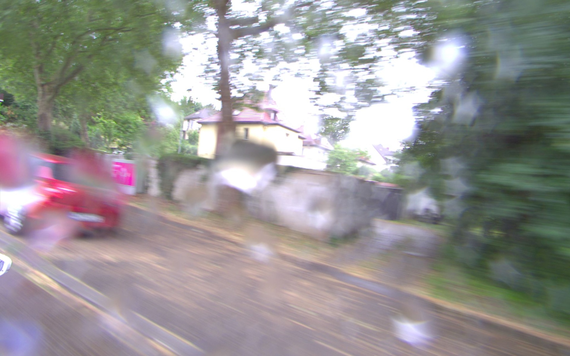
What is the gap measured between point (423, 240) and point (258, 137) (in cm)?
2531

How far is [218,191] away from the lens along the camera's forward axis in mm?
11929

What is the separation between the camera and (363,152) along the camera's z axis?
175ft

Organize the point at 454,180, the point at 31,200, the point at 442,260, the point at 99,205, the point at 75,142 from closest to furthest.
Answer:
the point at 31,200 → the point at 99,205 → the point at 454,180 → the point at 442,260 → the point at 75,142

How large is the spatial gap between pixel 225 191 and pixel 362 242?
5548mm

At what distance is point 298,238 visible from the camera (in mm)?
9204

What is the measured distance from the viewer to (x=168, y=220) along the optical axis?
30.9ft

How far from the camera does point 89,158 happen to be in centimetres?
1712

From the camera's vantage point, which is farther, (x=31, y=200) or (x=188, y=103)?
(x=188, y=103)

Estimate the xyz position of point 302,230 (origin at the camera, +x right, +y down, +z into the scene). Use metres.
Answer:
(0.56, 1.43, 9.82)

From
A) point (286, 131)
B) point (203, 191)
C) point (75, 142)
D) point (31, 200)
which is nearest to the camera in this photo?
point (31, 200)

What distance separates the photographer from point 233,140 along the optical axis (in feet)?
31.4

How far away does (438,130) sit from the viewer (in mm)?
8796

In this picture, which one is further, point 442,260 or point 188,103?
point 188,103

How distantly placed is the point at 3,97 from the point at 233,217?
186ft

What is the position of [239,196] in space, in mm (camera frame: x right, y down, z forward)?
(-1549, 325, 9759)

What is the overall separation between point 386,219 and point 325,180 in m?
13.3

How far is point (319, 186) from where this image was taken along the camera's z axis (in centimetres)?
961

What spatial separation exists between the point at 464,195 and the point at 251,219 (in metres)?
6.11

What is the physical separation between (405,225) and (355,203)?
30.7 feet

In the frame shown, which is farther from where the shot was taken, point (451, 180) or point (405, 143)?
point (405, 143)

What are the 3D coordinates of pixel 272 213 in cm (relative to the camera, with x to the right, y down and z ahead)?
(-49, 94, 1050)

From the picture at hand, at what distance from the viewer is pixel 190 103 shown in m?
14.5
